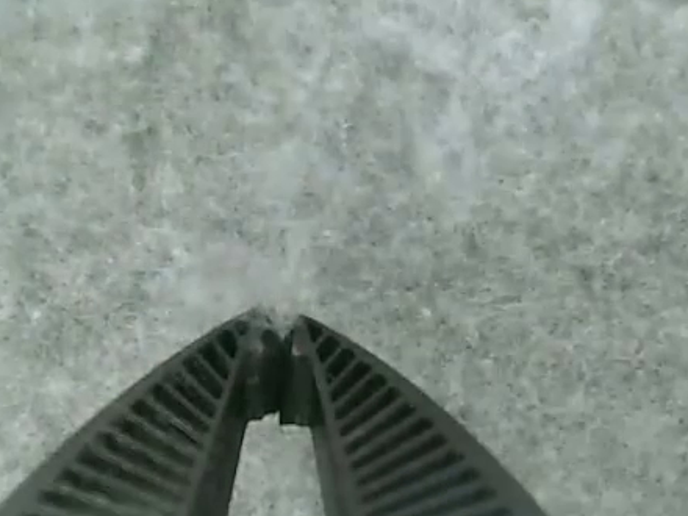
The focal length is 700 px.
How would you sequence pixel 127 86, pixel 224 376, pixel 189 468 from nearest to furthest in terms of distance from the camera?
pixel 189 468 → pixel 224 376 → pixel 127 86

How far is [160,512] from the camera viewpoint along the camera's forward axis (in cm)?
8.6

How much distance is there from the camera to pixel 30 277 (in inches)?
5.25

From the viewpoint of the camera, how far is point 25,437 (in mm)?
132

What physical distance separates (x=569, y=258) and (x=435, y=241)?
26 millimetres

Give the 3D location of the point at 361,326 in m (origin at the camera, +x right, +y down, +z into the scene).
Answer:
(0.003, 0.013, 0.135)

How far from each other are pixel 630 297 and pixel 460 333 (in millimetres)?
34

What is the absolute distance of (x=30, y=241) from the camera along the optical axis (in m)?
0.134

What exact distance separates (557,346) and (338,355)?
4.7cm

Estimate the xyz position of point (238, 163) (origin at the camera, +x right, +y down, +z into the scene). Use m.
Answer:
(-0.020, -0.018, 0.135)

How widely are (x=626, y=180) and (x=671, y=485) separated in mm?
58

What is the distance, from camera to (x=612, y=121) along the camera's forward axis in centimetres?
13.9

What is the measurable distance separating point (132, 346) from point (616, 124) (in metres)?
0.103

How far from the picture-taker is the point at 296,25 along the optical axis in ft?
0.450

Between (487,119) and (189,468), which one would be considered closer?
(189,468)

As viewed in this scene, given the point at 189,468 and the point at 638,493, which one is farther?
the point at 638,493

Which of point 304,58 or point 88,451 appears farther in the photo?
point 304,58

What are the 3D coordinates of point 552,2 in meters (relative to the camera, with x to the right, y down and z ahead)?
(0.042, -0.051, 0.139)

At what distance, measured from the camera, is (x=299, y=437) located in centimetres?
13.4

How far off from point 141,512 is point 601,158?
10.4 cm

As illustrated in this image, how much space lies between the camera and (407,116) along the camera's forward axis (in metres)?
0.137

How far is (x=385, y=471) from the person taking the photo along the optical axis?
92 mm

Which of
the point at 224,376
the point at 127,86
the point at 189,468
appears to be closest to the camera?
the point at 189,468
